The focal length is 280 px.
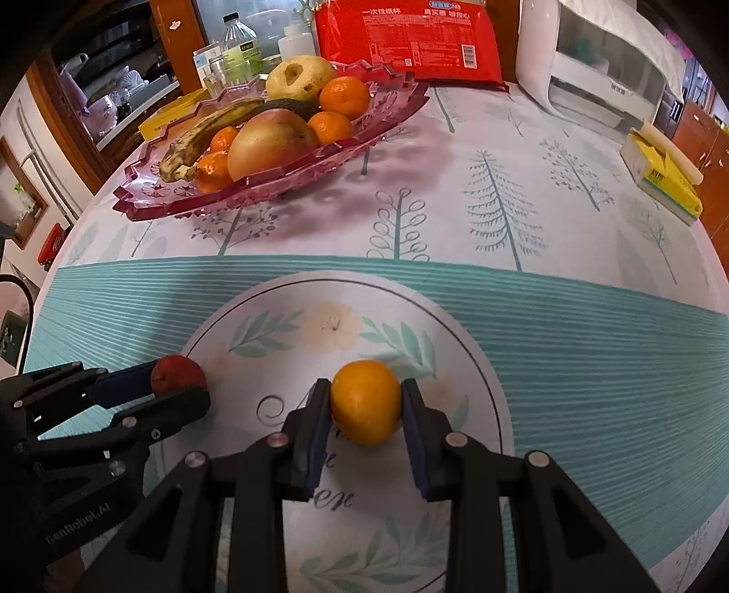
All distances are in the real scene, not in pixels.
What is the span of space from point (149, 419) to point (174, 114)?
0.591 metres

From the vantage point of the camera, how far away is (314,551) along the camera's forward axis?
0.322 ft

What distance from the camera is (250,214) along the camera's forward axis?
0.201 metres

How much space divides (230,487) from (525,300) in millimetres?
171

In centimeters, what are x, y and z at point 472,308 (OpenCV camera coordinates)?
(6.0, -0.3, 15.0)

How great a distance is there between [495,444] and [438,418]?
5.2 cm

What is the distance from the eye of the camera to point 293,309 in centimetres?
15.8

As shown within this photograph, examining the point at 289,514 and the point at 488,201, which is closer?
the point at 289,514

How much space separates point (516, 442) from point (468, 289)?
0.090m

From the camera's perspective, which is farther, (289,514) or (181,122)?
(181,122)

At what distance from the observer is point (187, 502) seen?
4.8cm

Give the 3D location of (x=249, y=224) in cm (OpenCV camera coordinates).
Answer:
(-9.0, -7.0, 19.6)

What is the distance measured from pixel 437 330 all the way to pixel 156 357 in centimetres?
18.4

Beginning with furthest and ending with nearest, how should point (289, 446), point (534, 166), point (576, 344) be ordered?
point (534, 166) → point (576, 344) → point (289, 446)

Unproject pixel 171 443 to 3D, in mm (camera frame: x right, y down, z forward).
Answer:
(-118, 78, 125)

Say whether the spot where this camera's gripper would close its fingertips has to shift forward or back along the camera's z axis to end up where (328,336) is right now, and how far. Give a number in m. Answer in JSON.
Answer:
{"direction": "forward", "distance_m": 0.020}

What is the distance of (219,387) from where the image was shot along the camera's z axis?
140 mm

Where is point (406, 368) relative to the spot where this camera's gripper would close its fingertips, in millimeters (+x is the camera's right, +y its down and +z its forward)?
(20, -9, 9)

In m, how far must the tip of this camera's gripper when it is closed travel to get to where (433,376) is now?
0.034

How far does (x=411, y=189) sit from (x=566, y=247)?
127mm

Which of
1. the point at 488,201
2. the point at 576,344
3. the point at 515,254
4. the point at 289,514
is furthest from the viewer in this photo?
the point at 488,201

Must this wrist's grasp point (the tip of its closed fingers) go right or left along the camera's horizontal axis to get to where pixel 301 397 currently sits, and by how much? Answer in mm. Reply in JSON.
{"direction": "left", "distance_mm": 34}

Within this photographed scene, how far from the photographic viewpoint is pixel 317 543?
0.100 metres

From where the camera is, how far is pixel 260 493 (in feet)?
0.186

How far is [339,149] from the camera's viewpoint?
11.4cm

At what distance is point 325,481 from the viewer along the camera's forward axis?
115mm

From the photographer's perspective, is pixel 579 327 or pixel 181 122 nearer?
pixel 579 327
